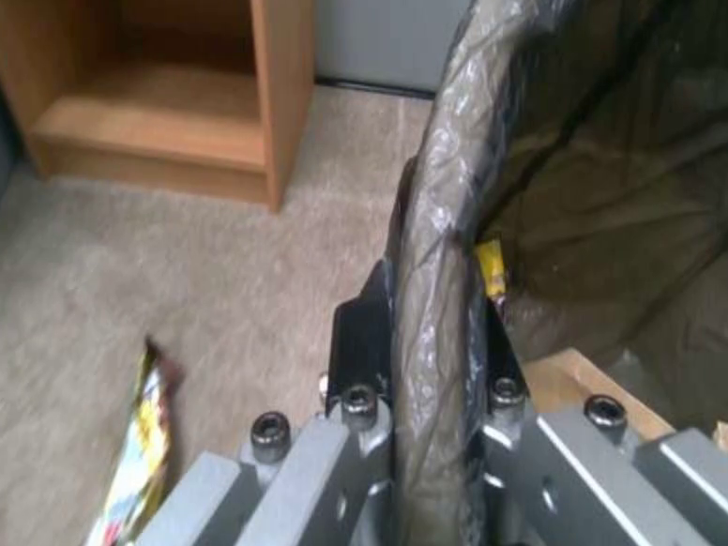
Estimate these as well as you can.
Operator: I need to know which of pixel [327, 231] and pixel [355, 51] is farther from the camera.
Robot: My answer is pixel [355, 51].
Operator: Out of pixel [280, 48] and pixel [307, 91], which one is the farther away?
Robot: Pixel [307, 91] is further.
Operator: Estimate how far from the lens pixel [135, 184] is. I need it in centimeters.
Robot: I'd estimate 76.7 centimetres.
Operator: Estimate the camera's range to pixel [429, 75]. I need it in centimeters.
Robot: Somewhere near 92.6 centimetres.
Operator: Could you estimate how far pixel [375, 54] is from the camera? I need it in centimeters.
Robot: The camera is 91.2 centimetres from pixel [375, 54].
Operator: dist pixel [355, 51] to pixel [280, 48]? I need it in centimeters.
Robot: approx 28.6 centimetres
